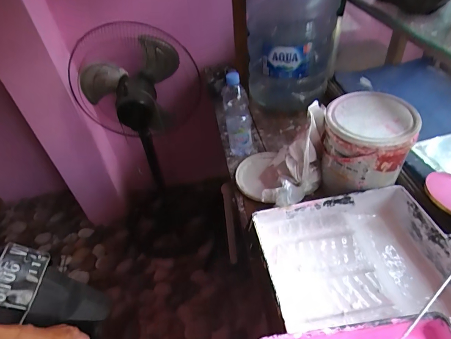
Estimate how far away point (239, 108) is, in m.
0.803
